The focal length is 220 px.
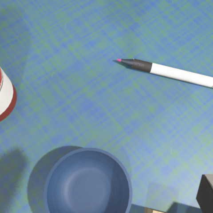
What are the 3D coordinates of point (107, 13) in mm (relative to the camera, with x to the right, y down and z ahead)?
(2, -131, 315)

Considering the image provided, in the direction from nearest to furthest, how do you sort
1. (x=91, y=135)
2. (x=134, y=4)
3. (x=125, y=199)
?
(x=125, y=199) < (x=91, y=135) < (x=134, y=4)

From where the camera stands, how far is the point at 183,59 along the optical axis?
0.299m

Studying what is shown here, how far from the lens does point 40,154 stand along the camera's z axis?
24.4cm

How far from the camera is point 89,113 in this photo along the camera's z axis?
0.264 m

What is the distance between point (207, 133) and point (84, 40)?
0.637 ft

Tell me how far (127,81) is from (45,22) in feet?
0.447

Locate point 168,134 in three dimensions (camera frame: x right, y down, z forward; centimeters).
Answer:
(7.3, 3.3, 26.3)

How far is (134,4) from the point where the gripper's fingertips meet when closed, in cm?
29.0

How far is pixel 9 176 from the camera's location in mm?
234

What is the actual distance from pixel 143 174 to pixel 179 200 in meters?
0.046

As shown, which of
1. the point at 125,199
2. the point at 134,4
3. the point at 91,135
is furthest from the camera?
the point at 134,4

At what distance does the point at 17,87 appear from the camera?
26.8cm

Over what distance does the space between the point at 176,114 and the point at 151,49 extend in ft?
0.304

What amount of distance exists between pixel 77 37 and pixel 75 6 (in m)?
0.052

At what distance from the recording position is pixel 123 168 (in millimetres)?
221

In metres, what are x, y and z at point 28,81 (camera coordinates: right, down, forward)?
(-0.094, -0.030, 0.271)

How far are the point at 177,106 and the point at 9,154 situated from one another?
20.2cm

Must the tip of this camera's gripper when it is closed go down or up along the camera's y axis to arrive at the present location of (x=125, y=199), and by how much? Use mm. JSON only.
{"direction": "down", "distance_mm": 53}

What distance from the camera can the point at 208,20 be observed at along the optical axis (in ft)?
1.063

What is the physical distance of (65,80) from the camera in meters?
0.275

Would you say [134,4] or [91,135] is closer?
[91,135]

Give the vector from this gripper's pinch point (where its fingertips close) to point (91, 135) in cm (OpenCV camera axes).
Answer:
(-1.4, -0.4, 15.2)

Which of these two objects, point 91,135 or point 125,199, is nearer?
point 125,199

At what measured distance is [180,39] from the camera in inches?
12.18
